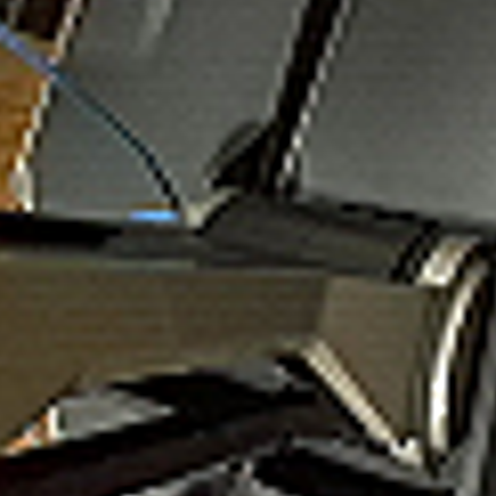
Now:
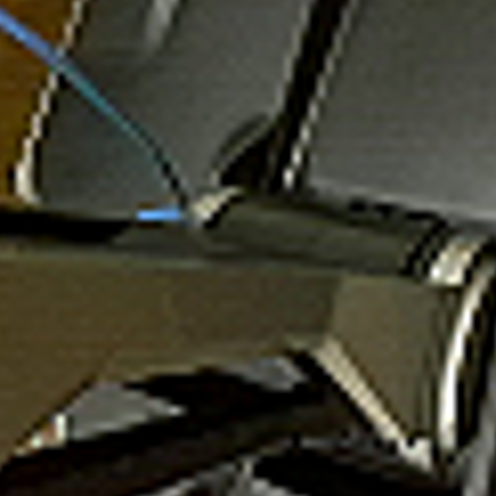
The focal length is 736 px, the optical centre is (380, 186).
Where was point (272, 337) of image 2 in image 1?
[260, 338]
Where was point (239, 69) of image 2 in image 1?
[232, 74]
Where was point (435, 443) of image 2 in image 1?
[426, 443]
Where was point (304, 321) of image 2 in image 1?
[293, 322]
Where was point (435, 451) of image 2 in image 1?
[426, 451]
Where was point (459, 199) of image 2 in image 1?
[451, 199]
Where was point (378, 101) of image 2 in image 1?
[370, 105]
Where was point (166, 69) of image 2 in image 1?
[160, 75]
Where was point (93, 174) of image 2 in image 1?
[88, 180]
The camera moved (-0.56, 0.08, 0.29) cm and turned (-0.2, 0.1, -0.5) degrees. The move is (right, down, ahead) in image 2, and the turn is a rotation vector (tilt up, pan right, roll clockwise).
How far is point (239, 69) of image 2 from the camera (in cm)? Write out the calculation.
In image 1: (232, 74)
Lens distortion: small
Without the rotation = (232, 74) rotated by (0.2, -0.1, 0.5) degrees = (232, 70)
Parallax in x = 232 - 239 = -7 px, too small to triangulate
Depth ~ 53.4 cm
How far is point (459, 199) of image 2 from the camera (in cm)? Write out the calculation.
In image 1: (451, 199)
Lens distortion: small
Without the rotation = (451, 199) rotated by (0.2, -0.1, 0.5) degrees = (450, 197)
Parallax in x = 450 - 459 = -9 px, too small to triangulate
Depth ~ 47.3 cm
